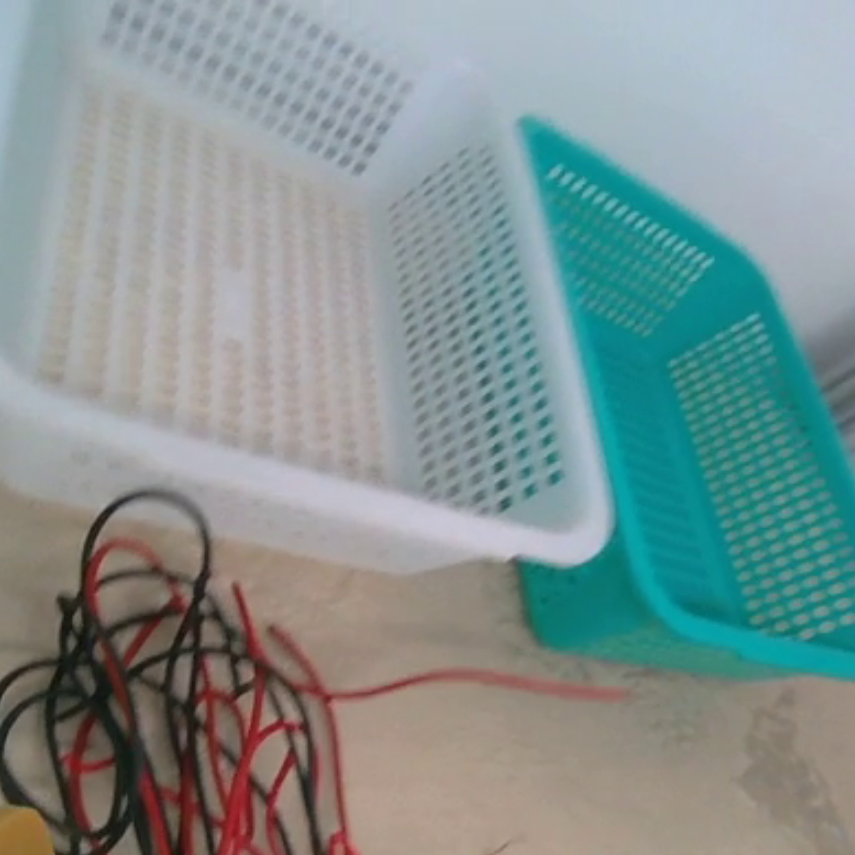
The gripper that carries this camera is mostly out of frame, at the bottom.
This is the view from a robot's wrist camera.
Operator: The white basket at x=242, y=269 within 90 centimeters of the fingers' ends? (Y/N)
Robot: Y
